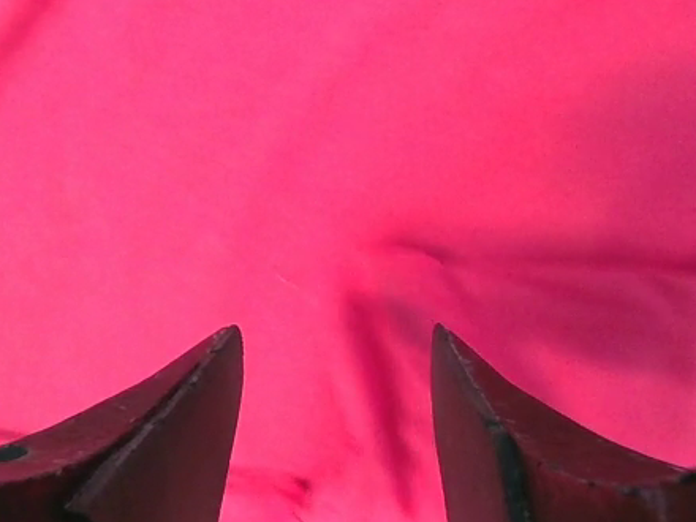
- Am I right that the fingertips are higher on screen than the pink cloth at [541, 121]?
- No.
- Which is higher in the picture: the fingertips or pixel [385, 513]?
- The fingertips.
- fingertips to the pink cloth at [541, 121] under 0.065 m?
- No.
